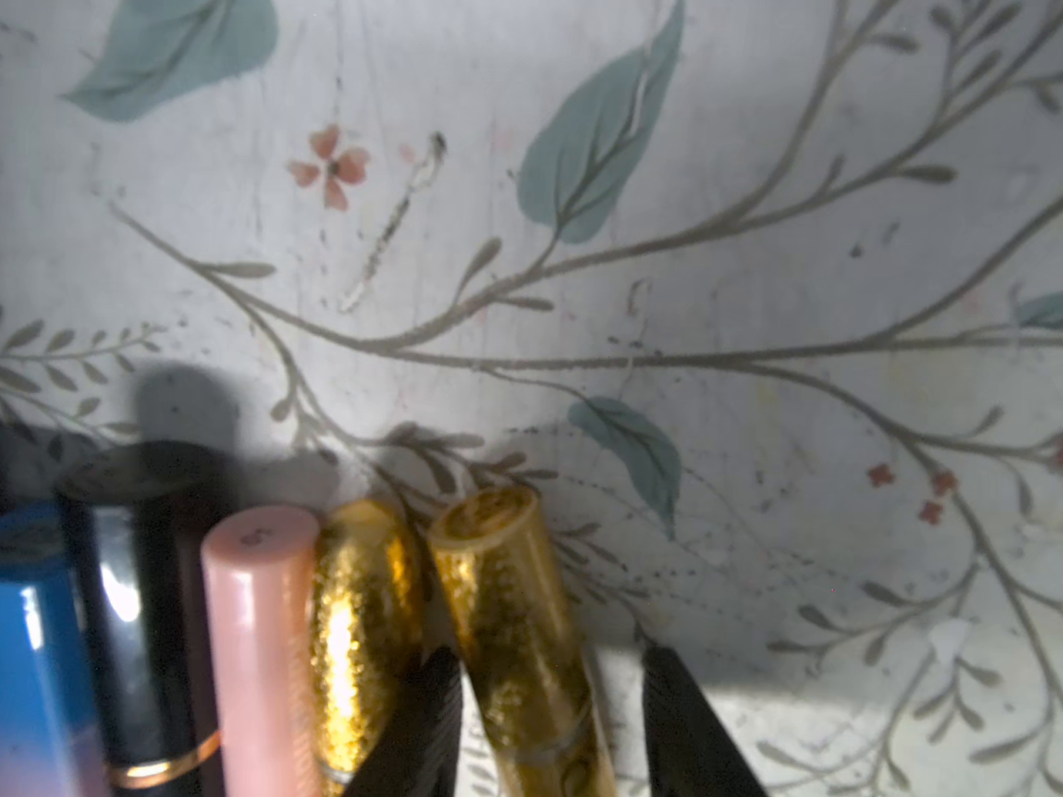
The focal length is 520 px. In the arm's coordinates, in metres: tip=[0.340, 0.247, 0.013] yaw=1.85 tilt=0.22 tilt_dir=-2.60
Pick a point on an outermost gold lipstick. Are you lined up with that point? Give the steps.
Outermost gold lipstick: at (516, 612)
Spot straight below the gripper: (562, 680)
Gap right in the image ≈ -0.007 m
Gap up in the image ≈ 0.022 m
Image right, in the arm's axes = (cos(yaw), sin(yaw)) = (cos(1.85), sin(1.85)) = (-0.276, 0.961)
Image up, in the arm's axes = (-sin(yaw), cos(yaw)) = (-0.961, -0.276)
Move = gap right × image right + gap up × image up = -0.007 × (-0.276, 0.961) + 0.022 × (-0.961, -0.276) = (-0.019, -0.013) m
Goal = tip + move = (0.340, 0.247) + (-0.019, -0.013) = (0.321, 0.234) m
Length of the move = √((-0.019)² + (-0.013)²) = 0.023 m
Lined up (within 0.02 m)? 0.023 ≥ 0.02, so no
